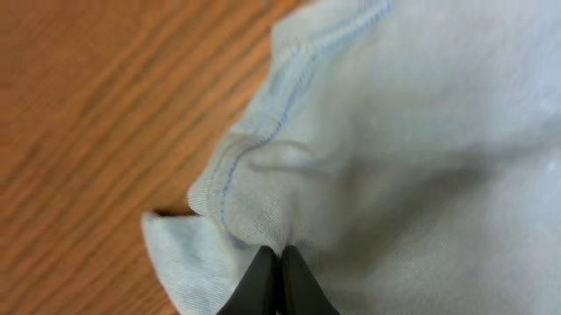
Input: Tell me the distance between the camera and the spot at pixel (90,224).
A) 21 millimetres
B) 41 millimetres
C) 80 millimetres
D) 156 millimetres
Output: D) 156 millimetres
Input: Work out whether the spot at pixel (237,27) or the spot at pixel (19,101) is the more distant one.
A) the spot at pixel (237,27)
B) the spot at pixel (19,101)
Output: B) the spot at pixel (19,101)
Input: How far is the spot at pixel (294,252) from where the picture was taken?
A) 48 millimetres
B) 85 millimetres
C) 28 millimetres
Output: B) 85 millimetres
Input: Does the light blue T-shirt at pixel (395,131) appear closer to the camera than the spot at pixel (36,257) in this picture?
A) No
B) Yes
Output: B) Yes
